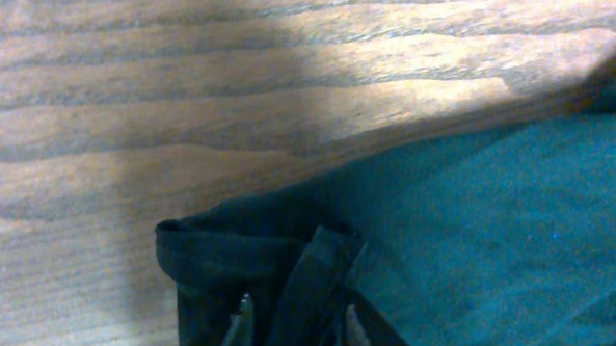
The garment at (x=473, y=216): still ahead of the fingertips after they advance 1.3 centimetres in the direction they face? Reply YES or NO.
YES
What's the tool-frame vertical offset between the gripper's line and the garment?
Up by 1.4 centimetres
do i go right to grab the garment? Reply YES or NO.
YES
